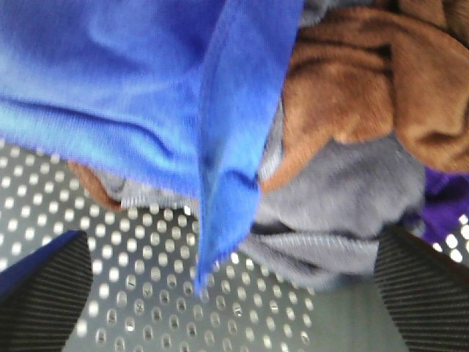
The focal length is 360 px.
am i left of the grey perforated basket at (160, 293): no
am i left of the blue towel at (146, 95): no
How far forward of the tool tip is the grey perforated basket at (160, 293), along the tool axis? 6.4 cm
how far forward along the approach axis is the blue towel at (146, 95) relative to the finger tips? 7.4 cm
